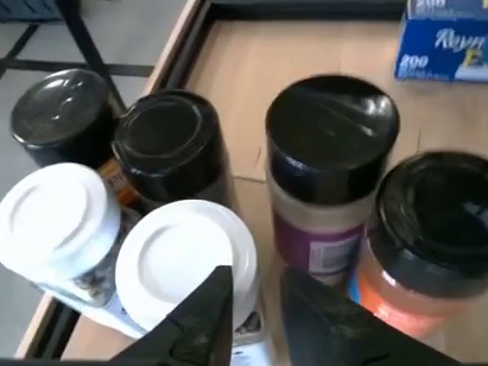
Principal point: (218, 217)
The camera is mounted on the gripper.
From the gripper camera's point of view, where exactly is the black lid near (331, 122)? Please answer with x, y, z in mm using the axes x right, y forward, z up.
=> (38, 128, 31)
